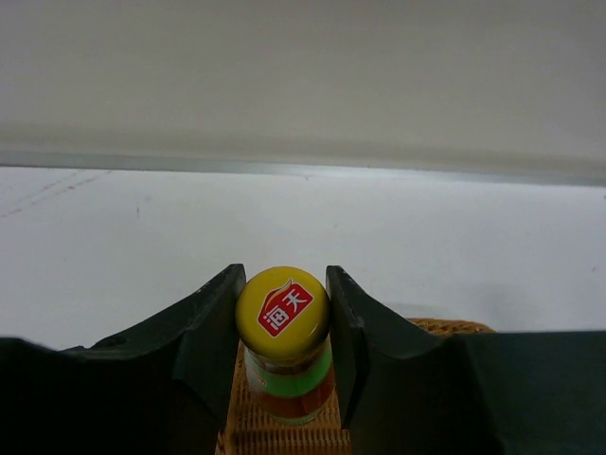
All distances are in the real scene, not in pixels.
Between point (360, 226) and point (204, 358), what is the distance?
424mm

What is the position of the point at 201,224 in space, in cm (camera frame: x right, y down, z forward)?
(-12.1, -1.1, 47.2)

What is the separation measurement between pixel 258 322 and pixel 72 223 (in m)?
0.430

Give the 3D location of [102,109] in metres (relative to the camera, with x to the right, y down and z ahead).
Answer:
(-0.236, -0.151, 0.447)

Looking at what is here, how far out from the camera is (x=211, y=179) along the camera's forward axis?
50.6cm

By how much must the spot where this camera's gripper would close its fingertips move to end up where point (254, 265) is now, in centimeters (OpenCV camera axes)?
(-4.6, 2.4, 30.3)

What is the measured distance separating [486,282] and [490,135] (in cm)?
20.2

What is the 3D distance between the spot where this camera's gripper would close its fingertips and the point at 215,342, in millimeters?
56

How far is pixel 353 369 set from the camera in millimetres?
74

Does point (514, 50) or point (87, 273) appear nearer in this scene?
point (514, 50)

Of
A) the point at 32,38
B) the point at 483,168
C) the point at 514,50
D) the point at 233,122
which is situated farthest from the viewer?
the point at 483,168

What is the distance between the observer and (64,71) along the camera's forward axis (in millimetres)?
396

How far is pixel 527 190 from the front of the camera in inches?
21.83

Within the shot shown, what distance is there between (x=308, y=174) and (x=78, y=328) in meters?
0.341

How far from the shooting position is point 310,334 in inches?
4.64

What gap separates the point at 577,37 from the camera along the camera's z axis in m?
0.370

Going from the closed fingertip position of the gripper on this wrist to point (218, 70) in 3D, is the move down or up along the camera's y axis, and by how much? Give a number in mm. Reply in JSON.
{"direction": "up", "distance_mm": 193}

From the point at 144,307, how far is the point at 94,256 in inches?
3.64

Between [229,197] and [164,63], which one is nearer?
[164,63]

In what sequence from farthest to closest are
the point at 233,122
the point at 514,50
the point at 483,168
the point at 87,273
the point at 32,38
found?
the point at 483,168
the point at 233,122
the point at 87,273
the point at 514,50
the point at 32,38

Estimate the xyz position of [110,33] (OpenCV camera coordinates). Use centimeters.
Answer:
(-18.1, -19.4, 35.6)

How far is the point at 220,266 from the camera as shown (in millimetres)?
448

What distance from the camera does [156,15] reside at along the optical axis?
1.116 feet

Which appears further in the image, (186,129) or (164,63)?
(186,129)

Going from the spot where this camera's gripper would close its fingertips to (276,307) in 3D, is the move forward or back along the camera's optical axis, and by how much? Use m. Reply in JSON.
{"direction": "back", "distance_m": 0.028}

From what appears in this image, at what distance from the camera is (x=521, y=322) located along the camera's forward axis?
1.483ft

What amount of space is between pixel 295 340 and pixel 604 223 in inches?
24.57
